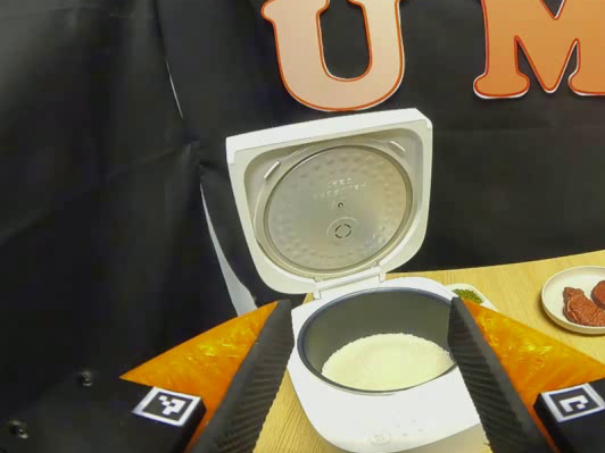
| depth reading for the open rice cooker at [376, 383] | 44.1 cm |
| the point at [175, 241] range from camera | 89.5 cm |
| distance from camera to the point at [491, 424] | 8.4 cm |
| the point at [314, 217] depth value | 44.2 cm |
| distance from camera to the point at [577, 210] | 64.9 cm |
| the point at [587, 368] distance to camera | 7.8 cm |
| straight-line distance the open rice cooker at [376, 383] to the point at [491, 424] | 39.8 cm |
